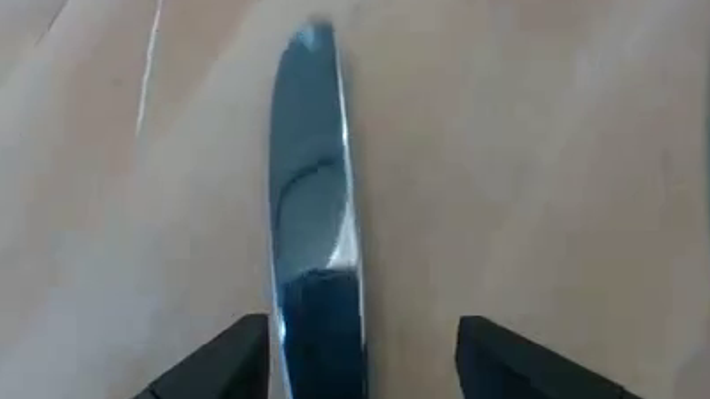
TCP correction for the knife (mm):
7 to the left, then 0 up
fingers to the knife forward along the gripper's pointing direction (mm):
18
